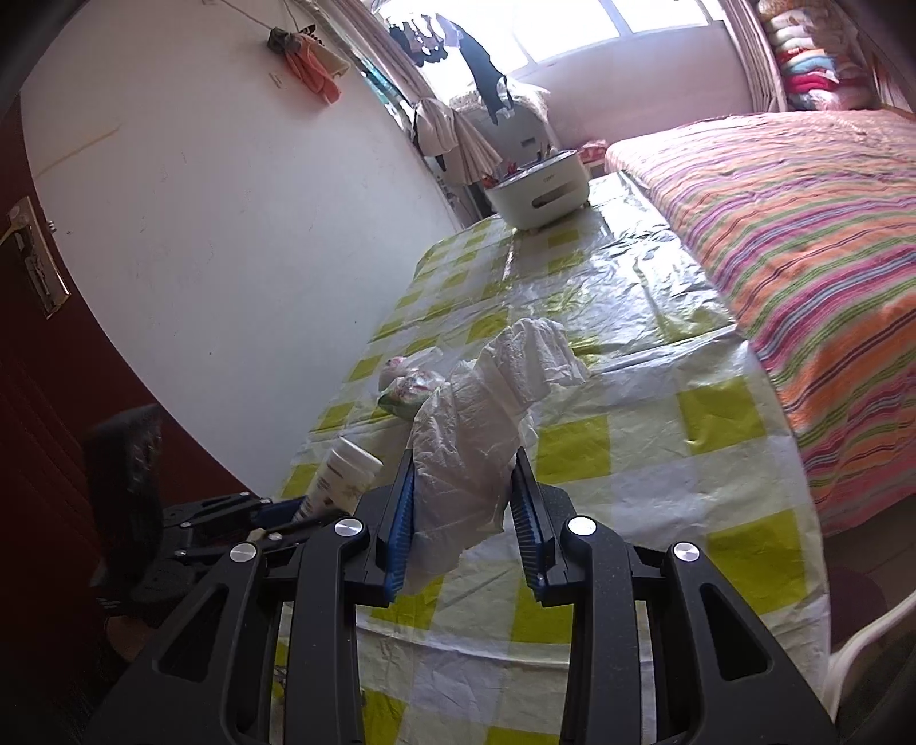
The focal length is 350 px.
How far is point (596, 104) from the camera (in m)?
1.76
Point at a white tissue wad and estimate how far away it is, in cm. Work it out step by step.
Location: (465, 440)
Opposite edges: (414, 419), (510, 473)
Size in pixels = √((510 - 414)² + (473 - 419)²) = 110 px
Physical size ≈ 3.5 cm
Distance = focal length × physical size / size in pixels = 350 × 3.5 / 110 = 11.1 cm
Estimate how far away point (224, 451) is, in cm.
52.8
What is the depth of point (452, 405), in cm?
10.9
